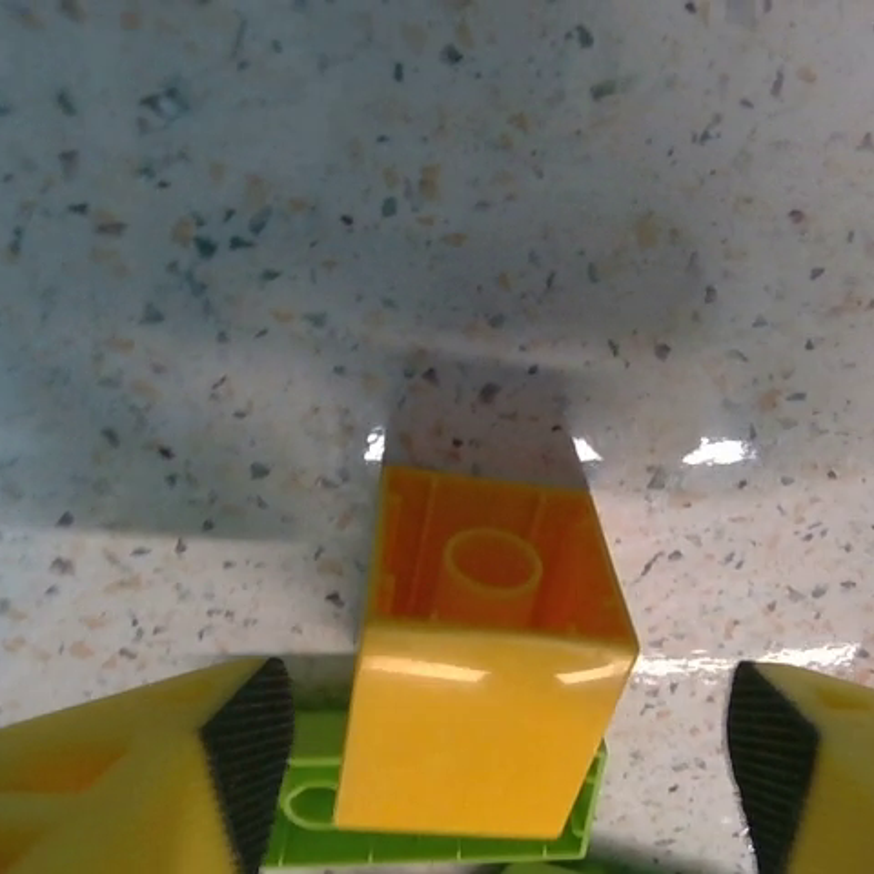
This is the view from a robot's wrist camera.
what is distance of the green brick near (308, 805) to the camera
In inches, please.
~4.9in
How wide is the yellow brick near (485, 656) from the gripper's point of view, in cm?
~3.2cm
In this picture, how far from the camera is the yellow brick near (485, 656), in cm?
~8.2cm
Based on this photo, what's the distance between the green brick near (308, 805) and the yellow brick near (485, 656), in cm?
~6.6cm
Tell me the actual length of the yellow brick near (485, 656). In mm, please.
~50mm
